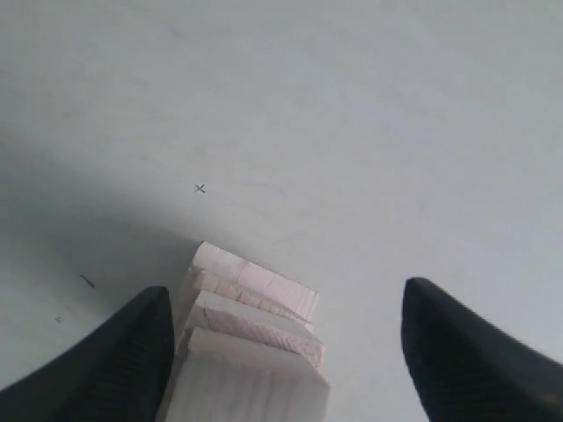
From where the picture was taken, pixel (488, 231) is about 37 cm away.
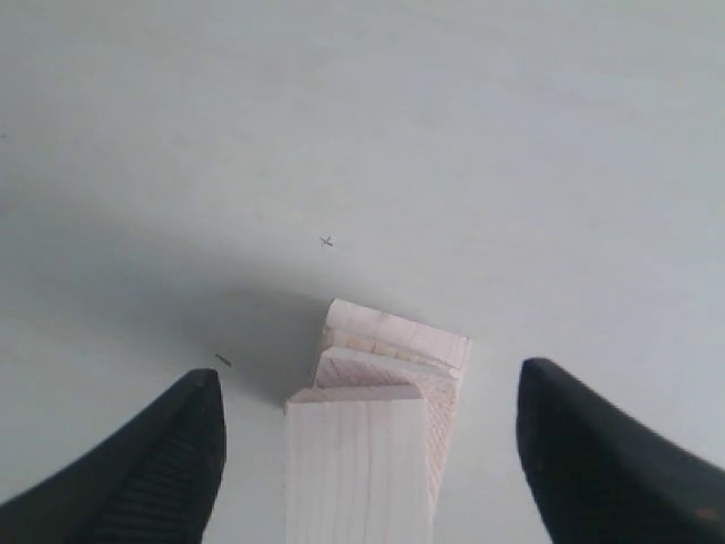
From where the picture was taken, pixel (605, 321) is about 37 cm away.
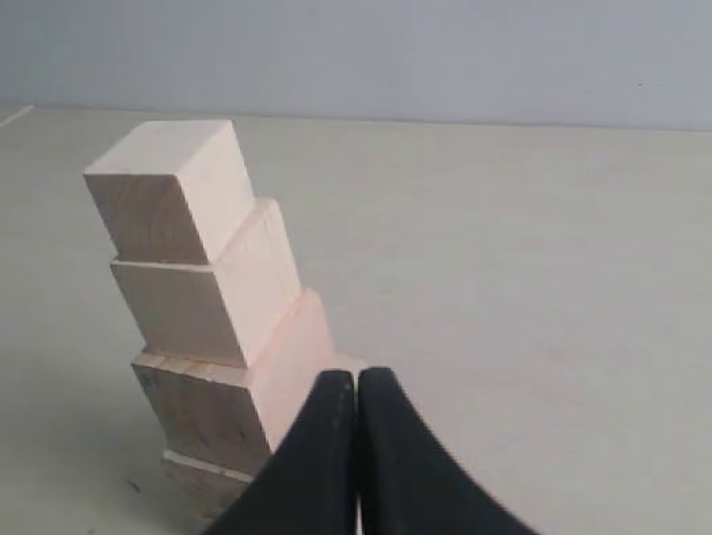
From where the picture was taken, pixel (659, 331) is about 43 cm away.
